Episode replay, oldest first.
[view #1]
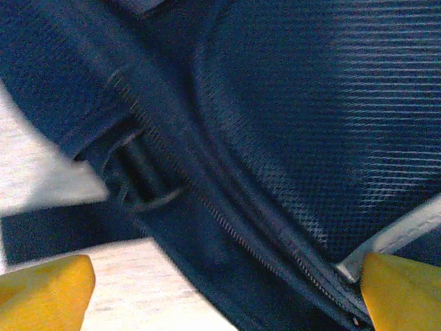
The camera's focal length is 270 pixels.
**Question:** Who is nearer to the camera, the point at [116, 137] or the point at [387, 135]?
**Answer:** the point at [387, 135]

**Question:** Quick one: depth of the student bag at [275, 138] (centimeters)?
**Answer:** 9.6cm

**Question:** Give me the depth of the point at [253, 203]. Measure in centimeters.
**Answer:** 9.8cm

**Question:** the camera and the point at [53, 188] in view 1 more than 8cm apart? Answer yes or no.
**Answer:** yes

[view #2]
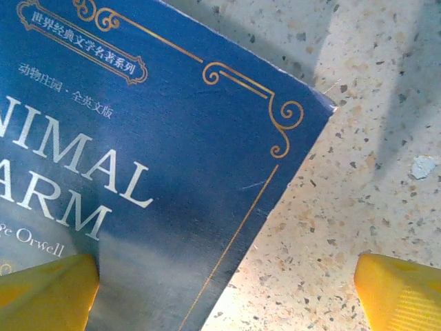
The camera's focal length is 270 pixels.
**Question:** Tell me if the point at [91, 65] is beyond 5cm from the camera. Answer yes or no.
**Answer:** yes

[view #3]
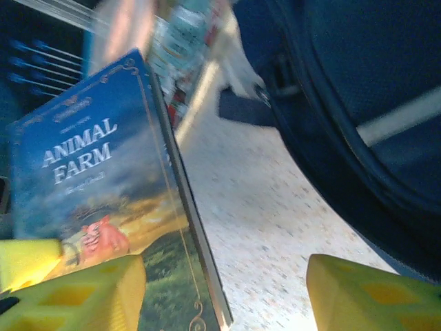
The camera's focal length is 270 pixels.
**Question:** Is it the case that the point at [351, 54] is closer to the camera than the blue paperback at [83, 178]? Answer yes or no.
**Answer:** yes

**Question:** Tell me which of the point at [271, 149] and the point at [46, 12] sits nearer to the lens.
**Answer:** the point at [271, 149]

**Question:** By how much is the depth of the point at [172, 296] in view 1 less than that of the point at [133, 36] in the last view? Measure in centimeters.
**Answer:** 29.0cm

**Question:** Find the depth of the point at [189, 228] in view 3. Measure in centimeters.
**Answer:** 16.2cm

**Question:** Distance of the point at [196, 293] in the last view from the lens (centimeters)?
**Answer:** 15.2cm

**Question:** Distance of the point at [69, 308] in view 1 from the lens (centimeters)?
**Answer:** 8.1cm

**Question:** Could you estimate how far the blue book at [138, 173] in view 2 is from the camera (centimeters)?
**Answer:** 8.3cm

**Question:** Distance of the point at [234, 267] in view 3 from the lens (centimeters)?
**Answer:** 26.8cm

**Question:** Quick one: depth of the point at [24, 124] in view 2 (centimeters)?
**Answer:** 8.1cm

